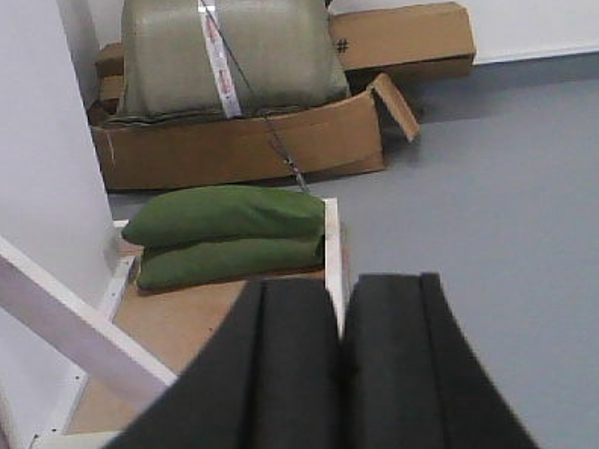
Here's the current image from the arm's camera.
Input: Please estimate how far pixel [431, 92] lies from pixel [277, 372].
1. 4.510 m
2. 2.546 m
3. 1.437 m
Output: 2.
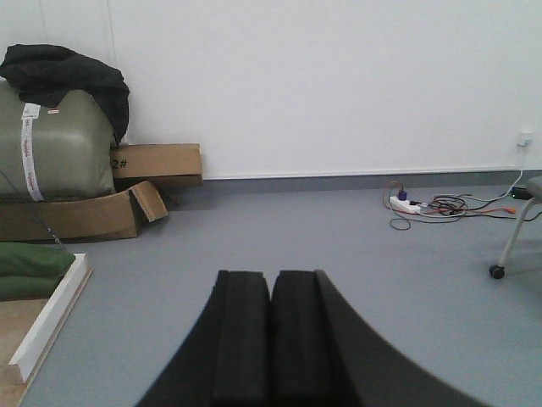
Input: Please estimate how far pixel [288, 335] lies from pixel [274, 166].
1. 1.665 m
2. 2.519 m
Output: 2.
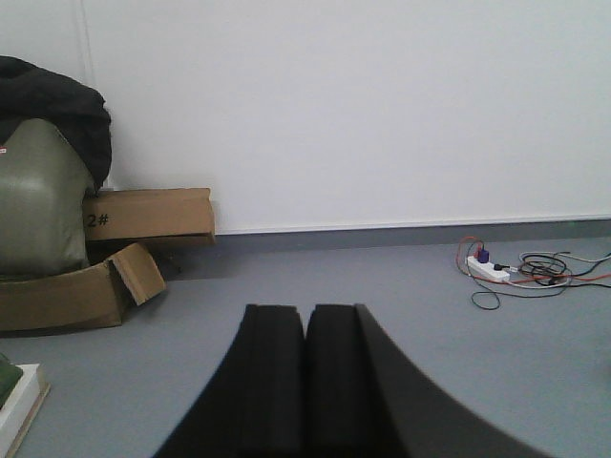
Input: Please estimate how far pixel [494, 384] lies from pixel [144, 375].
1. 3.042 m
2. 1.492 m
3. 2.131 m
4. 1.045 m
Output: 4.
